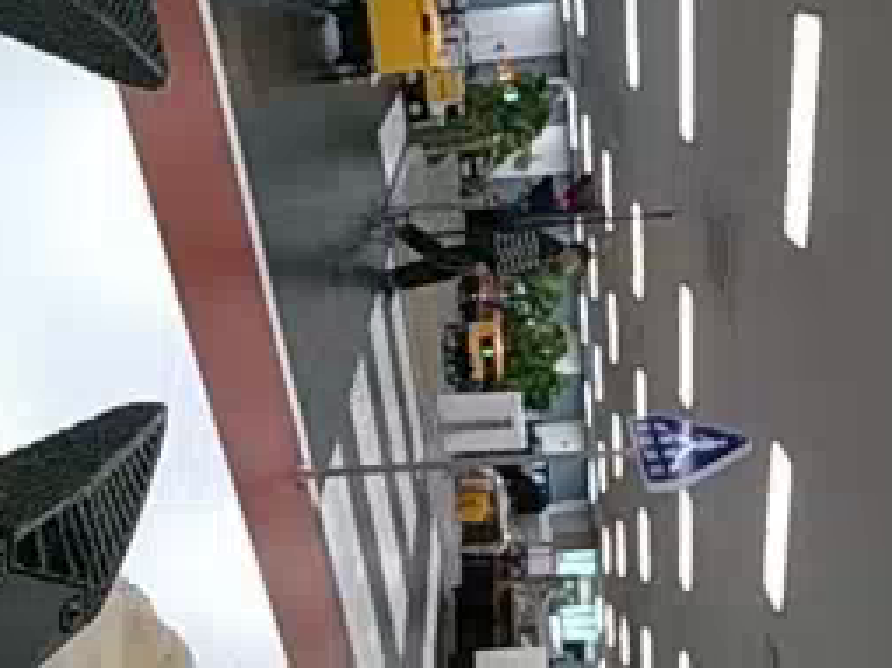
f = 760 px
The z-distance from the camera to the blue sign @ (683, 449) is 3.30 m.
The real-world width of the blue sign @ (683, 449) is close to 0.45 m.
